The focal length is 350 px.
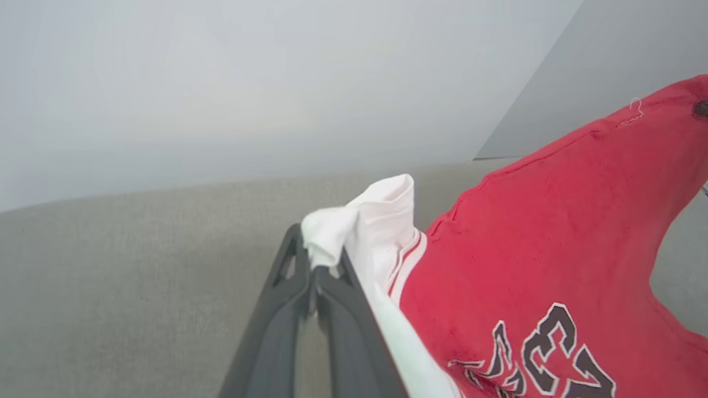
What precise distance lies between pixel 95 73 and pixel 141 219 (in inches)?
7.97

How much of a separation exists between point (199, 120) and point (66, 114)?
0.561 ft

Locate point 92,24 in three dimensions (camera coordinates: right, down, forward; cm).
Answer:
(-28.4, -19.1, 32.9)

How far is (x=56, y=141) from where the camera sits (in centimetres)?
43.3

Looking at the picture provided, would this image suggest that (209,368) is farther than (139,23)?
No

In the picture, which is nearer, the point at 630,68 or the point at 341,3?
the point at 341,3

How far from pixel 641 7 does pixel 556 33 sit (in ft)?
0.742

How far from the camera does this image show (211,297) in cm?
30.6

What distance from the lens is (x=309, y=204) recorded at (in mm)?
393

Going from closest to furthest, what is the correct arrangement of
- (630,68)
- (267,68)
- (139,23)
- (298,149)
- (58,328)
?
1. (58,328)
2. (139,23)
3. (267,68)
4. (298,149)
5. (630,68)

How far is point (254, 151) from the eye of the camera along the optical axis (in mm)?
565

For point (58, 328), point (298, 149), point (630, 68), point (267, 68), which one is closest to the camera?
point (58, 328)

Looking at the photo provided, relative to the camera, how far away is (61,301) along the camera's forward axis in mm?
277

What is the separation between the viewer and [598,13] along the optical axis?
583mm

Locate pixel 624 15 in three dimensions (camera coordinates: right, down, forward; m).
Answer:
(0.480, -0.325, 0.619)

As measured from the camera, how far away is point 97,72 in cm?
37.5

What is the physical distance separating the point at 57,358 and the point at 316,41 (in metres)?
0.426

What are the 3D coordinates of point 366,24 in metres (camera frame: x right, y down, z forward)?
(0.017, -0.226, 0.435)

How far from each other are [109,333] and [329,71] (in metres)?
0.400

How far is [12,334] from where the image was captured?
25.5 cm

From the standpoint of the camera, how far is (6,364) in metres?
0.244

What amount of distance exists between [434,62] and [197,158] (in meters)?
0.404

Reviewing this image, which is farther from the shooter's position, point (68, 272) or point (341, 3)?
point (341, 3)
